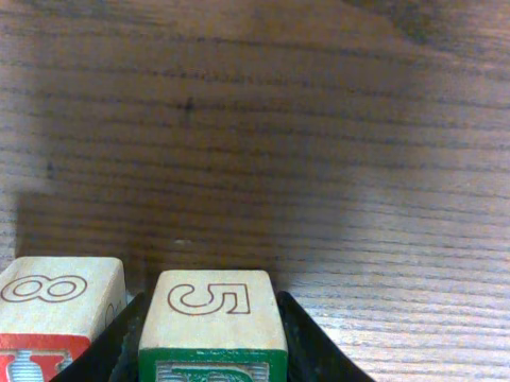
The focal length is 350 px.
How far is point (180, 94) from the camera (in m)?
0.081
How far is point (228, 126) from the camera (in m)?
0.084
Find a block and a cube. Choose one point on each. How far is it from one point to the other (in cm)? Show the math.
Block: at (211, 337), depth ~ 7.1 cm
Cube: at (49, 304), depth ~ 7.5 cm
Difference across the image ~ 3.6 cm
Depth difference = 7.5 - 7.1 = 0.4 cm
Straight-line distance = sqrt(difference across the image**2 + depth difference**2) = sqrt(3.6**2 + 0.4**2) = 3.6 cm
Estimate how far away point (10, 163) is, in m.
0.086
